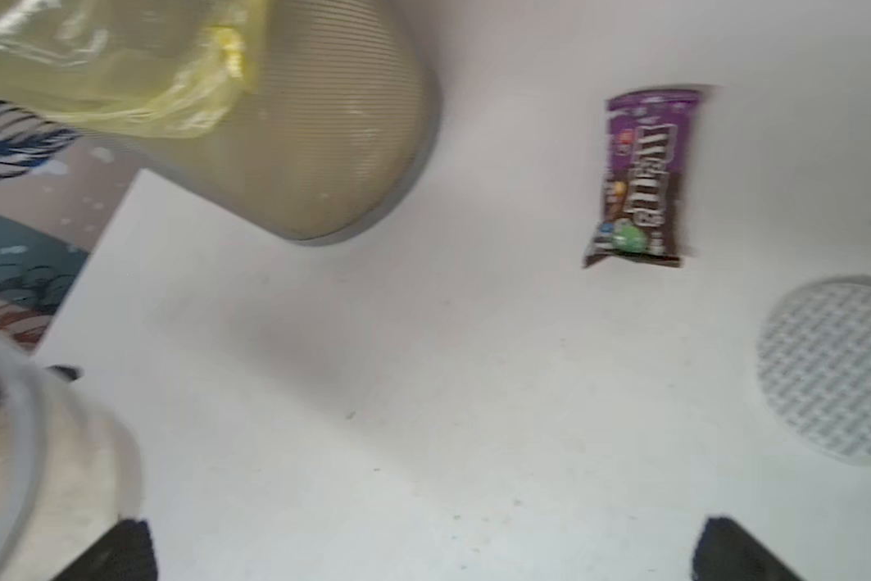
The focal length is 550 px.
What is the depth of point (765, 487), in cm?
28.6
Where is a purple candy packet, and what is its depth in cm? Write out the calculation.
Location: (650, 117)
Edge pixels: (632, 259), (656, 88)
Apparent span = sqrt((656 - 632)**2 + (259 - 88)**2) = 173 px
Physical span ~ 12.0 cm
Distance = focal length * physical span / apparent span = 550 * 12.0 / 173 = 38.2 cm
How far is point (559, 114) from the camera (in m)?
0.432
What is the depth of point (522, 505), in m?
0.336
